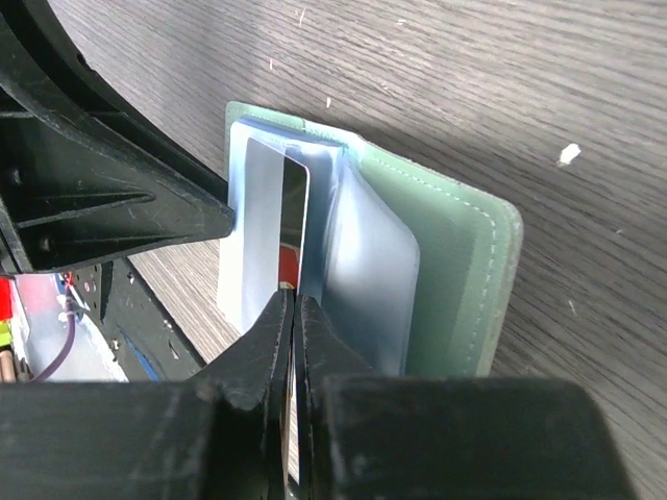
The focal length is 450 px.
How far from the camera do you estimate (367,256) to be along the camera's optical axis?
0.14 m

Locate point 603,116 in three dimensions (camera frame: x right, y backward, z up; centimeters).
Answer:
(6.0, -10.4, 3.0)

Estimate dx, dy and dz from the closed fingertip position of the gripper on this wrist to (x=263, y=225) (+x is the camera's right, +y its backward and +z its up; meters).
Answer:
(-0.013, -0.020, 0.027)

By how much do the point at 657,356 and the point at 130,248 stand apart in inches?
6.74

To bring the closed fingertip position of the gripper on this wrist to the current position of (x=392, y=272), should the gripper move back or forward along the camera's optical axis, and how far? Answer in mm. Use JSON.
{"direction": "back", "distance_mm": 18}

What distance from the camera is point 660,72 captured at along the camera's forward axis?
0.316ft

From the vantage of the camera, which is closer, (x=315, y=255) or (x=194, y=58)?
(x=315, y=255)

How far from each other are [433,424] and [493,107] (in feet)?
0.35

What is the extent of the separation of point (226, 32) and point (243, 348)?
153 mm

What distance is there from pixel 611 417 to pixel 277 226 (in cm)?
11.1

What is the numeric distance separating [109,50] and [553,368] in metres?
0.30

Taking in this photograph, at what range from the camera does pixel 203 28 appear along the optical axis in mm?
201

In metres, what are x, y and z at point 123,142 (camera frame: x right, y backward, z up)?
(-0.076, -0.158, 0.039)

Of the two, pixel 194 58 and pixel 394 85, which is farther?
pixel 194 58

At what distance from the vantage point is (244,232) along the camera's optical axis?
0.593 ft

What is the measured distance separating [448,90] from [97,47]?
0.864 feet

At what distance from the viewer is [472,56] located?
12.1 cm

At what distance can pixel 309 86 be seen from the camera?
164 mm

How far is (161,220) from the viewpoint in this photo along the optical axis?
177 millimetres

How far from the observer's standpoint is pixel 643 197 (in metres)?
0.10

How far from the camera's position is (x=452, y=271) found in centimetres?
12.6

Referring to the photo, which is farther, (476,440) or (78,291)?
(78,291)

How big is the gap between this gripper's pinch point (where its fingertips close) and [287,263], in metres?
0.01

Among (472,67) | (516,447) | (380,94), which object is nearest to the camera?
(516,447)

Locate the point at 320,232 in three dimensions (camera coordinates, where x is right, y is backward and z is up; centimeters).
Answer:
(-0.5, -14.9, 0.6)

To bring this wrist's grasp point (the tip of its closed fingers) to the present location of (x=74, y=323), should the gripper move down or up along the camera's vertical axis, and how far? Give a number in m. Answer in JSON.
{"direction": "down", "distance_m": 0.058}

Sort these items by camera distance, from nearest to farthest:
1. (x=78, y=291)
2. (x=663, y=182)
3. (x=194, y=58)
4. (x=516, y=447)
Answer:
(x=516, y=447) → (x=663, y=182) → (x=194, y=58) → (x=78, y=291)
